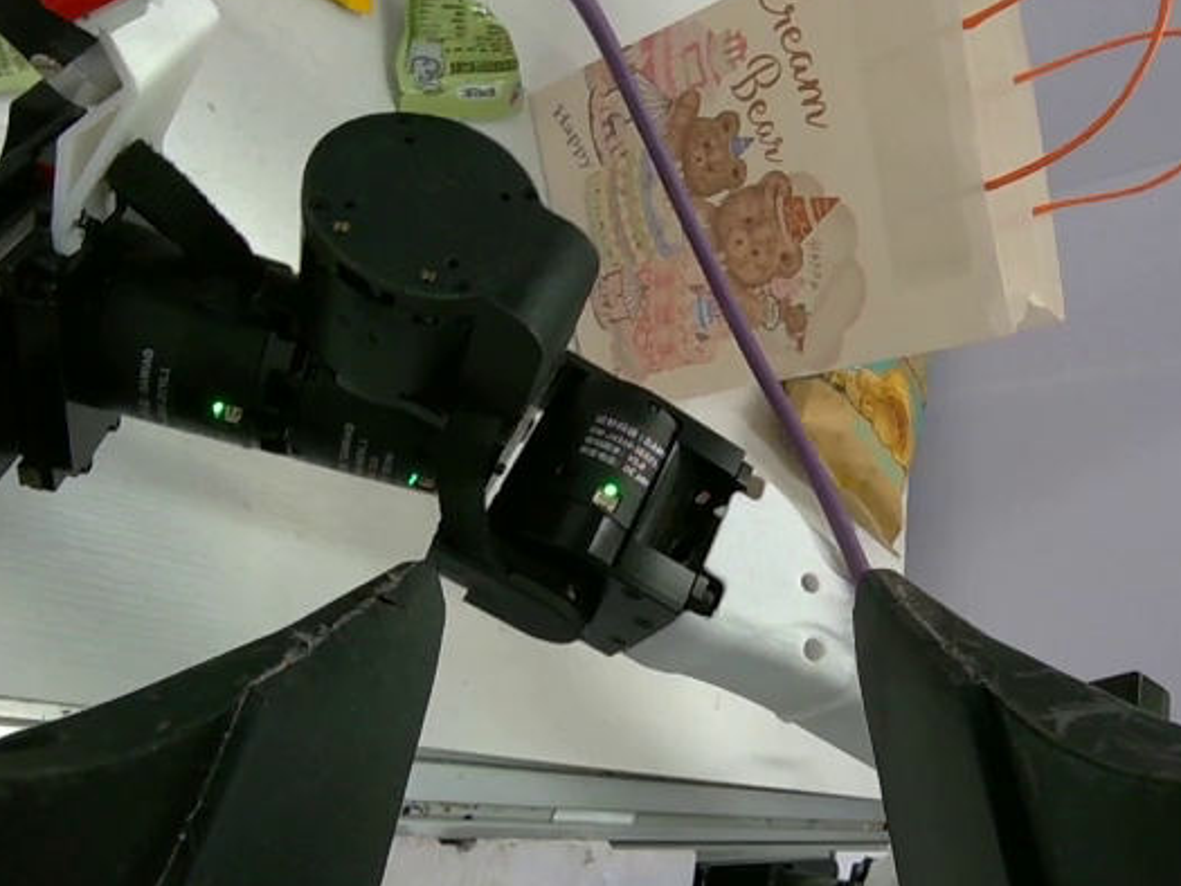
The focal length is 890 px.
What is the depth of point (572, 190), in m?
0.552
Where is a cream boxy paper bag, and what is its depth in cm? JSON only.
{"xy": [815, 106], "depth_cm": 45.1}
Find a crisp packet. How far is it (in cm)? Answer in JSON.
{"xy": [455, 70], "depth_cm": 49.0}
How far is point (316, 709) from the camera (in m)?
0.100
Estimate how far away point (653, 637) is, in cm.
28.1
